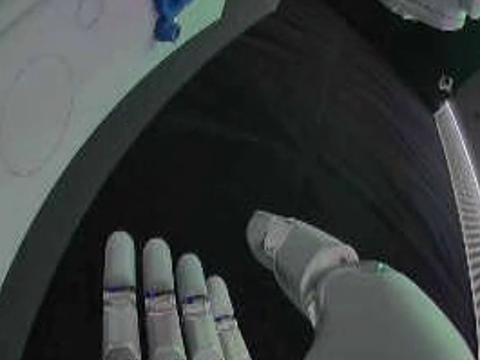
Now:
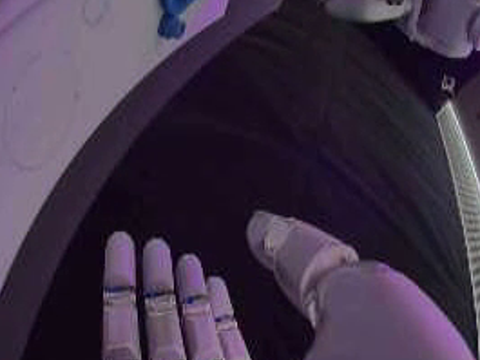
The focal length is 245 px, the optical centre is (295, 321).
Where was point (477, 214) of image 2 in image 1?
[475, 214]
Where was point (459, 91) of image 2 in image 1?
[457, 91]
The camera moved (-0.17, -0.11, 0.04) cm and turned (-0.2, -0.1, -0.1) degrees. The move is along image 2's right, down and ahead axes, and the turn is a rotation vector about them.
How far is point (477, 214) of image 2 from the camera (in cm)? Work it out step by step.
In image 1: (475, 214)
Lens distortion: too large to triangulate
Depth: about 157.9 cm
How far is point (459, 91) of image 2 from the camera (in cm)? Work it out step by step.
In image 1: (457, 91)
Lens distortion: too large to triangulate
Depth: about 186.0 cm
